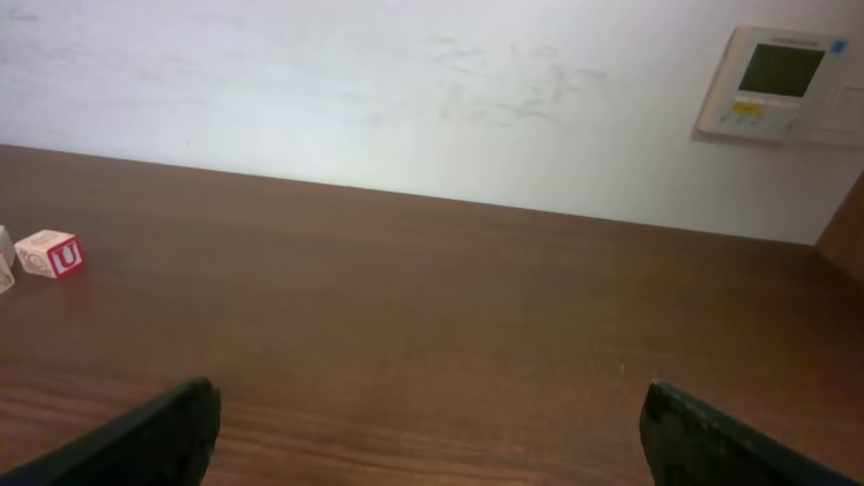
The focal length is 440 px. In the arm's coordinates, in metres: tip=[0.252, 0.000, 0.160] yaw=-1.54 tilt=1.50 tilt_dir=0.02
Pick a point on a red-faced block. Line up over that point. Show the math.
Red-faced block: pixel (51, 253)
Where the gripper would land: below the image
Error right in the image: about -0.308 m
Error up in the image: about 0.254 m
Image right, in the arm's axes = (cos(yaw), sin(yaw)) = (cos(-1.54), sin(-1.54)) = (0.031, -1.000)
Image up, in the arm's axes = (-sin(yaw), cos(yaw)) = (1.000, 0.031)
Move = error right * image right + error up * image up = -0.308 * (0.031, -1.000) + 0.254 * (1.000, 0.031) = (0.244, 0.316) m
Target = tip + move = (0.252, 0.000) + (0.244, 0.316) = (0.496, 0.316) m
Distance to move = sqrt(0.244^2 + 0.316^2) = 0.399 m
Lined up before the move (within 0.02 m)? 0.399 >= 0.02, so no
